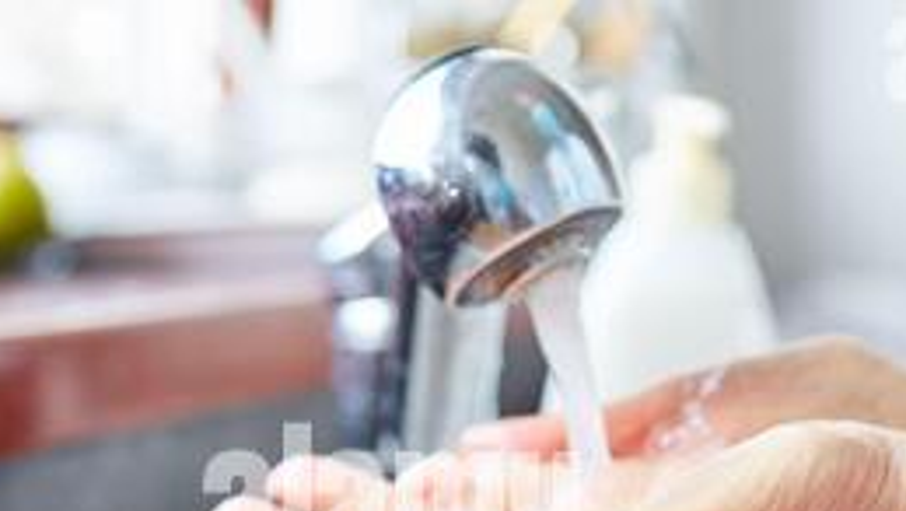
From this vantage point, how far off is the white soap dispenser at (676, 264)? Roughly 128.0 cm from the viewpoint.
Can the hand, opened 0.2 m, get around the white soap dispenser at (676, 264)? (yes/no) yes
